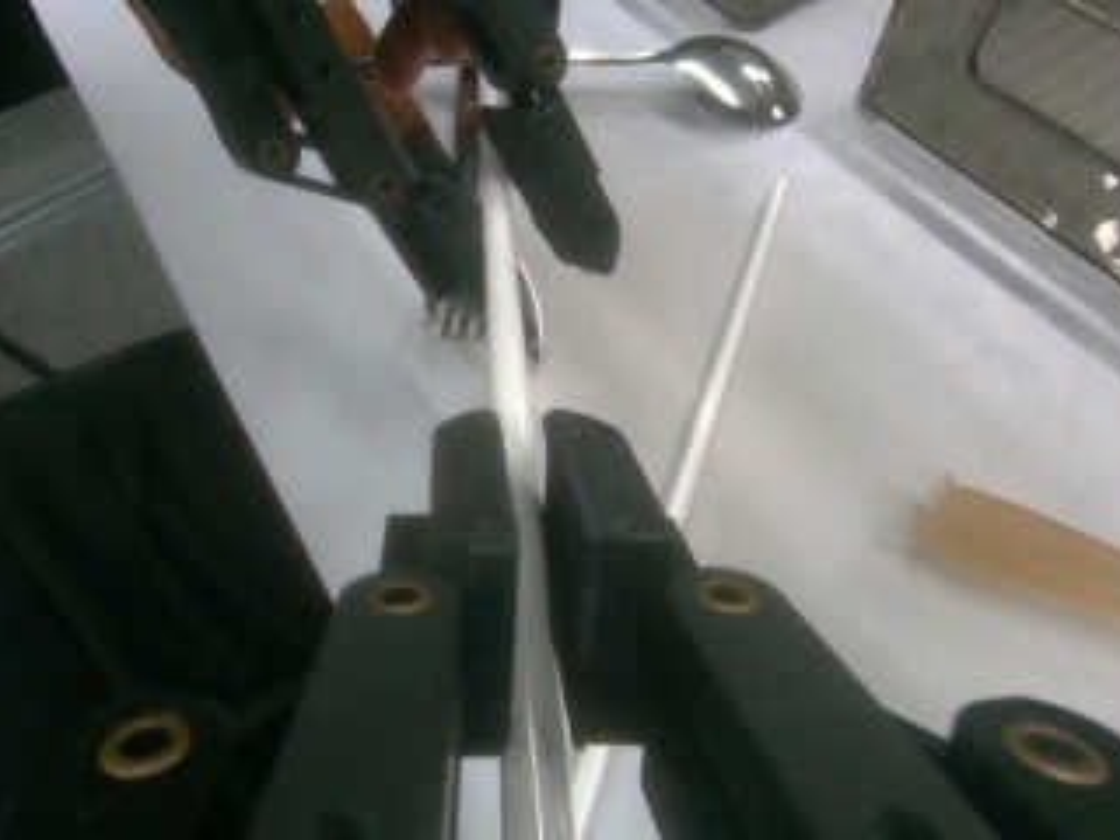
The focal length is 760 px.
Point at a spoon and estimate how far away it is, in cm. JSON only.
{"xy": [729, 68], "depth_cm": 28.0}
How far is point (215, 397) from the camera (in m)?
0.333
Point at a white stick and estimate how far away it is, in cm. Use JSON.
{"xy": [698, 435], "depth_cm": 21.7}
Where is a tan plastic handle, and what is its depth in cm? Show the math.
Position in the image: (978, 533)
Edges: (1052, 593), (1073, 530)
Apparent size = sqrt((1073 - 1052)^2 + (593 - 530)^2) = 66 px
Physical size ≈ 1.6 cm
Distance from the camera = focal length * physical size / apparent size = 760 * 1.6 / 66 = 18.4 cm
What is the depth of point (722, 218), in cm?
25.6
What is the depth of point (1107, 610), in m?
0.184
